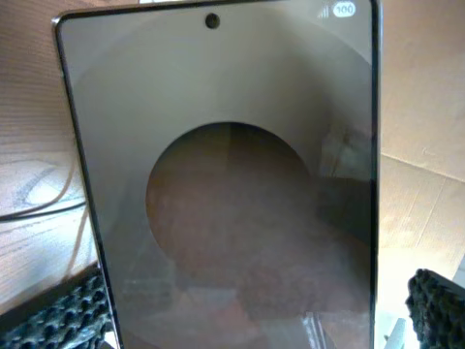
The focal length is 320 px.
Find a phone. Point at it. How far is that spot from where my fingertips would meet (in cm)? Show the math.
Where the fingertips would meet: pixel (259, 286), depth ≈ 9.5 cm
Phone: pixel (222, 88), depth ≈ 8.0 cm
Ahead = object depth − fingertip depth = 8.0 − 9.5 = -1.5 cm
Right of the fingertips ≈ -0.9 cm
Down from the fingertips ≈ -5.6 cm
Distance = √(ahead² + right² + down²) = √((-1.5)² + (-0.9)² + (-5.6)²) = 5.9 cm
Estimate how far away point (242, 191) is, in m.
0.087
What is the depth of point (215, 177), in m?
0.086
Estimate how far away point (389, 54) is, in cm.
76.9
